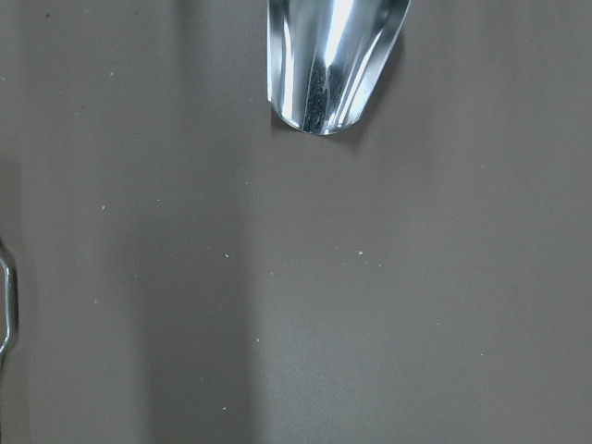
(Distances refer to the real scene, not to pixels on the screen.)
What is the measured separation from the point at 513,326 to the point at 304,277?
16.3 centimetres

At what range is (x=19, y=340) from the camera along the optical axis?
1.098ft

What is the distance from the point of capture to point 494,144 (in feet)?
1.061

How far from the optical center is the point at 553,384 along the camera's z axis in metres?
0.325

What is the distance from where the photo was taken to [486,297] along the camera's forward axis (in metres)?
0.326

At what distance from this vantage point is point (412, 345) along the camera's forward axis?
0.328m

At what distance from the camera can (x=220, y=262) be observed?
0.330m

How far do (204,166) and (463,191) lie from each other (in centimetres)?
19.9

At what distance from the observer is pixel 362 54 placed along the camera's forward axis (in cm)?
30.0

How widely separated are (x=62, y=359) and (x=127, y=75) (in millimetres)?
227

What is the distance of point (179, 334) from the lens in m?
0.332

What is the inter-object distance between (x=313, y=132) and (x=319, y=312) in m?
0.137

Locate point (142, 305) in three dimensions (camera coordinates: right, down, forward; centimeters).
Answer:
(-12.0, 6.6, 33.2)

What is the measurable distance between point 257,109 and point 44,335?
242 mm

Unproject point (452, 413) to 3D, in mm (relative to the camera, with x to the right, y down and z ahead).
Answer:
(119, 148, 328)

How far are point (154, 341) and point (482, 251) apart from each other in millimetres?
261

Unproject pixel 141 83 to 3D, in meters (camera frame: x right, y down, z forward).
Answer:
(-0.119, -0.105, 0.329)

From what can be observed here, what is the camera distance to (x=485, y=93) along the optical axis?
0.323 metres
